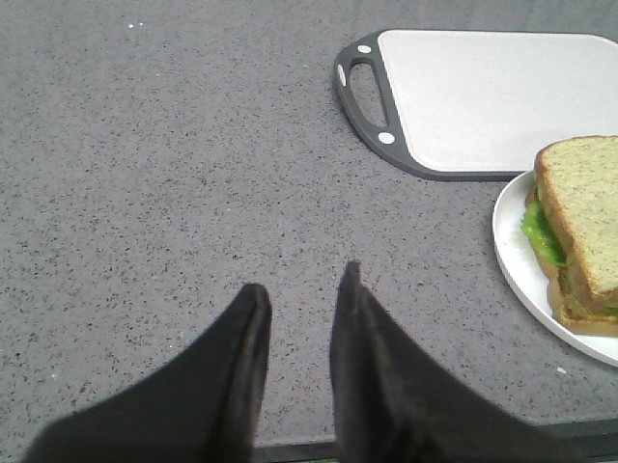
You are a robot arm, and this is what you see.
Of the point at (204, 313) and the point at (435, 191), the one nearer the lens is the point at (204, 313).
From the lens, the point at (603, 132) is about 46 cm away.
The camera is separated from the point at (245, 204) by 38 cm.
